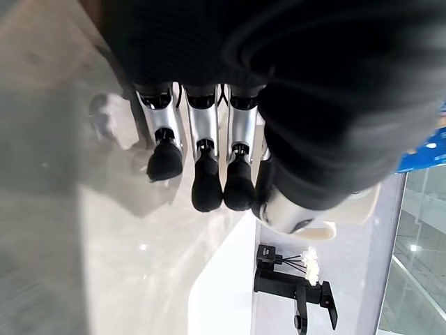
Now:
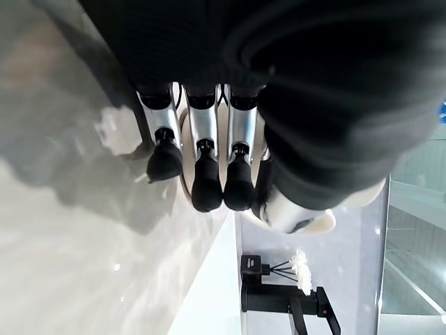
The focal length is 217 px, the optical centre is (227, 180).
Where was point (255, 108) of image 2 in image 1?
on the gripper
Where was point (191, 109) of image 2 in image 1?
on the gripper
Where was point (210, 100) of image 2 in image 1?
on the gripper
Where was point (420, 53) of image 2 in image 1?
on the gripper
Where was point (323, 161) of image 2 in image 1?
on the gripper
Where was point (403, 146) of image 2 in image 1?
on the gripper
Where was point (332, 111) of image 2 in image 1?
on the gripper
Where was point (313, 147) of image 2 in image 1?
on the gripper
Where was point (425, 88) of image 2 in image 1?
on the gripper
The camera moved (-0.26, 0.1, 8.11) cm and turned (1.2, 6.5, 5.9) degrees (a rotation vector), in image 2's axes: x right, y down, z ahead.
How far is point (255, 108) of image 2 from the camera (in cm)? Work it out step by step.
Same point in image 1: it moves with the camera, so can't triangulate
Depth ≈ 11.8 cm
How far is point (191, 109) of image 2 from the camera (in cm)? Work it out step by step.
Same point in image 1: it moves with the camera, so can't triangulate
Depth ≈ 12.1 cm
